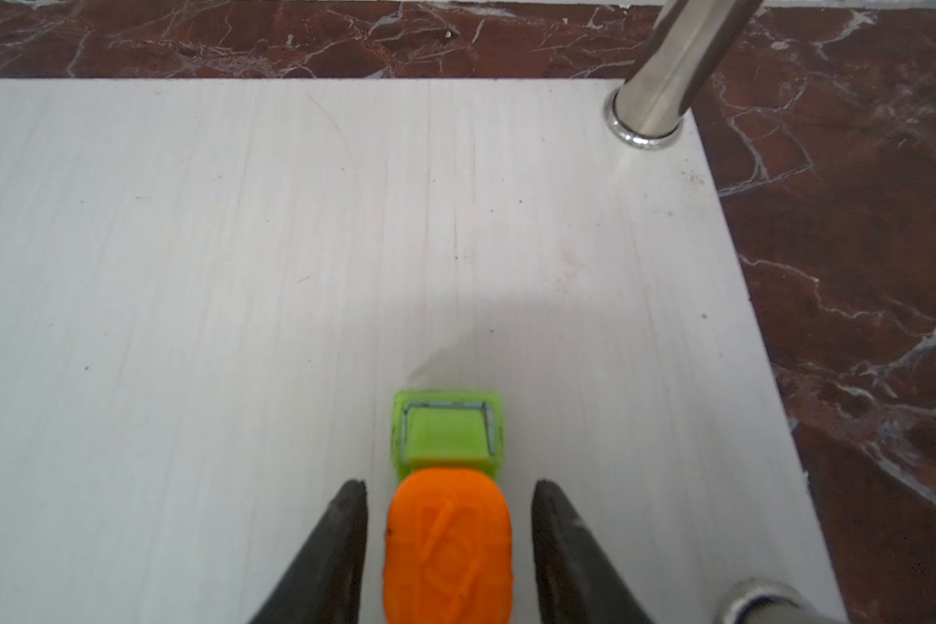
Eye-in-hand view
### If the gripper were directly over the orange-and-green car at (448, 534) but should be over the chrome post at (694, 16), which way should it shift to correct the error, left or right?
[1] left [2] right
[2] right

### After the wrist spins the camera 180 degrees about its viewing axis, where does the chrome post at (694, 16) appear, left or right?
[1] right [2] left
[2] left

### If the gripper always grabs whichever remaining object is closest to the camera, would it grab the chrome post at (694, 16) earlier than the orange-and-green car at (448, 534)?
[1] yes [2] no
[2] no

